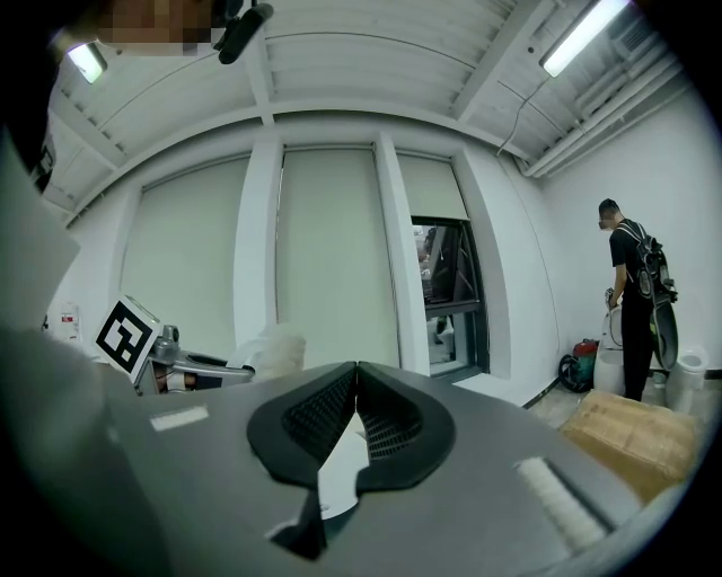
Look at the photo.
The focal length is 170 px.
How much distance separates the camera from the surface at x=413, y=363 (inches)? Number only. 37.0
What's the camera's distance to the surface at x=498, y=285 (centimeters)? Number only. 117.7
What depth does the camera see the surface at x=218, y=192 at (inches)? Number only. 43.5
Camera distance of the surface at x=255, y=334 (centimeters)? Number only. 86.3
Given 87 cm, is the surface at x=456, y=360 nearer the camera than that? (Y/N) N
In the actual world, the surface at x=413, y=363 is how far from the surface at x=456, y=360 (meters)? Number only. 1.098
